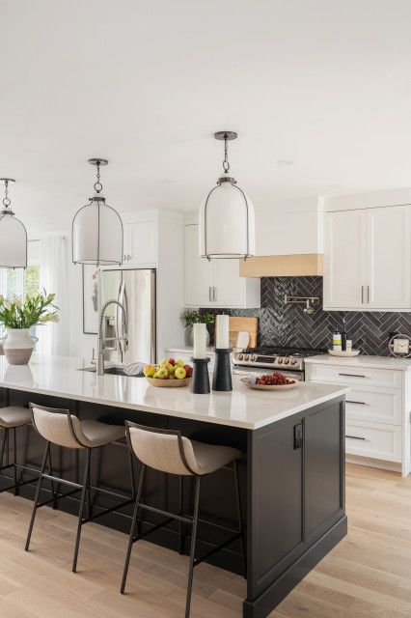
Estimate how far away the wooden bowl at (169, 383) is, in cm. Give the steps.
Edge pixels: (148, 382), (190, 382)
True size ≈ 25.5 cm
Size in pixels = 190 - 148 = 42 px
Focal length ≈ 530 px
Distance from the camera = focal length * true size / size in pixels = 530 * 25.5 / 42 = 321.8 cm
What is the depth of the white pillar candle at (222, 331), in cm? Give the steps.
Edge pixels: (222, 314), (222, 349)
True size ≈ 19.9 cm
Size in pixels = 349 - 314 = 35 px
Distance from the camera = focal length * true size / size in pixels = 530 * 19.9 / 35 = 301.3 cm
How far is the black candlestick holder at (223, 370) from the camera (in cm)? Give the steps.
Edge pixels: (222, 348), (222, 392)
True size ≈ 25.6 cm
Size in pixels = 392 - 348 = 44 px
Distance from the camera = focal length * true size / size in pixels = 530 * 25.6 / 44 = 308.4 cm
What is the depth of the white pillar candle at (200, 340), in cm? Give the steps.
Edge pixels: (200, 323), (200, 359)
True size ≈ 20.5 cm
Size in pixels = 359 - 323 = 36 px
Distance from the camera = focal length * true size / size in pixels = 530 * 20.5 / 36 = 301.8 cm
